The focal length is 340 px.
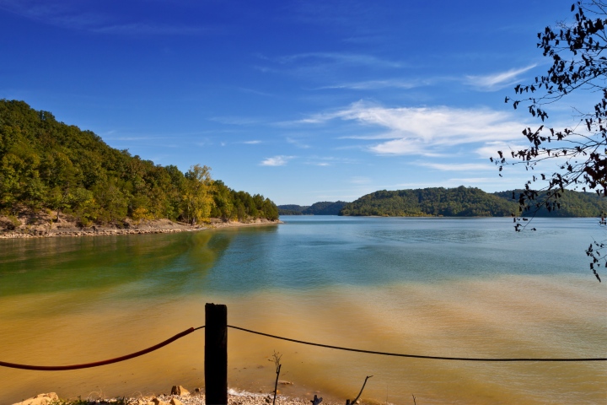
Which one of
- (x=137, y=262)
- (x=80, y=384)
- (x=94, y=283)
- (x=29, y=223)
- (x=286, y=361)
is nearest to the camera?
(x=80, y=384)

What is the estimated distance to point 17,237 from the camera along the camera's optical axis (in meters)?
55.6

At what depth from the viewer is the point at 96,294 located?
1847 cm

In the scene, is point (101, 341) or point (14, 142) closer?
point (101, 341)

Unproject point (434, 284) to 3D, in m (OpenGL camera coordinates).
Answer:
(8.30, -5.20, -21.31)

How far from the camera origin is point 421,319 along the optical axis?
46.1 ft

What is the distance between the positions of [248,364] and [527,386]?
288 inches

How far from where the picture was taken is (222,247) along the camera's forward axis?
154 feet

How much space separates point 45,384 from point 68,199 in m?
71.1

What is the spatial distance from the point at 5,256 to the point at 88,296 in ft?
77.0

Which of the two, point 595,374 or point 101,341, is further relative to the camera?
point 101,341

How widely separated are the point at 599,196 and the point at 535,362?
26.4 feet

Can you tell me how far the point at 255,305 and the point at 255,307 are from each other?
0.32 metres

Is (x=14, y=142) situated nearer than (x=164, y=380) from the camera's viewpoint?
No

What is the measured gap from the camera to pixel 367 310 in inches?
604

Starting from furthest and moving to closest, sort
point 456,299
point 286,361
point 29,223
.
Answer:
point 29,223 → point 456,299 → point 286,361

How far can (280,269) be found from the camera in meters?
27.9

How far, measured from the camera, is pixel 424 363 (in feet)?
32.8

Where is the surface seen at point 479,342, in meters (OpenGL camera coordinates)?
(5.98, -4.77, -11.45)

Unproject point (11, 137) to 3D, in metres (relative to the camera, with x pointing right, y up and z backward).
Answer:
(-63.56, 14.22, -73.25)

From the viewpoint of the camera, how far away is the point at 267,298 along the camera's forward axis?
58.5 ft

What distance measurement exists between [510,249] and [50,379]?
154 feet

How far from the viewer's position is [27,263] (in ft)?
95.3
